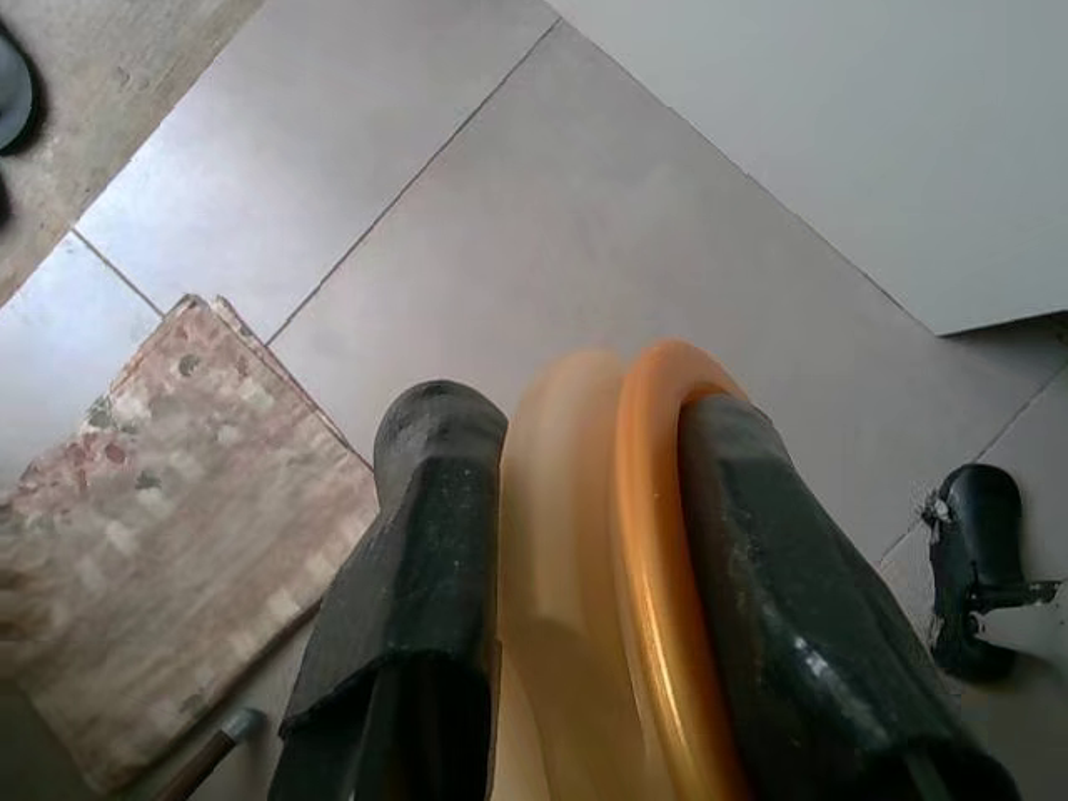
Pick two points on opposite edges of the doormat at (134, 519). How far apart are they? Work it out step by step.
Actual span ~ 30.4 cm
Opposite edges: (62, 444), (263, 653)
Apparent span = sqrt((263 - 62)**2 + (653 - 444)**2) = 290 px
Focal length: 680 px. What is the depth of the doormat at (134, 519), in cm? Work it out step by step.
Distance from the camera = focal length * actual span / apparent span = 680 * 30.4 / 290 = 71.3 cm
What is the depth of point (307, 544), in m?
0.679
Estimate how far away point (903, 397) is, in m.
0.648
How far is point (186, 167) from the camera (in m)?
0.709
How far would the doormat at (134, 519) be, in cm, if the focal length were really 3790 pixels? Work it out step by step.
Distance from the camera = focal length * actual span / apparent span = 3790 * 30.4 / 290 = 397.3 cm
